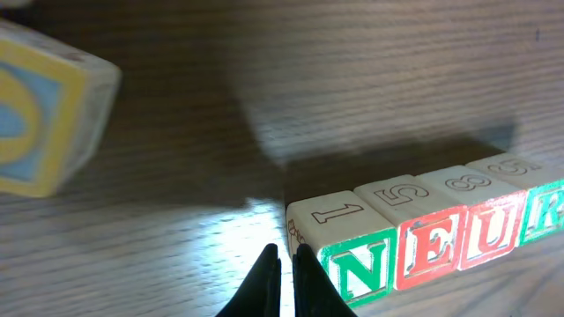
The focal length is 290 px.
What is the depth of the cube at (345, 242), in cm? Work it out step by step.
Physical span: about 4.4 cm
Edges: (299, 200), (392, 285)
Span in pixels = sqrt((392 - 299)^2 + (285 - 200)^2) = 126 px
Distance from the camera = focal length * physical span / span in pixels = 290 * 4.4 / 126 = 10.1 cm
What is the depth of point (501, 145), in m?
0.14
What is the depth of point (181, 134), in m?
0.09
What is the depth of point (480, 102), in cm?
12.8
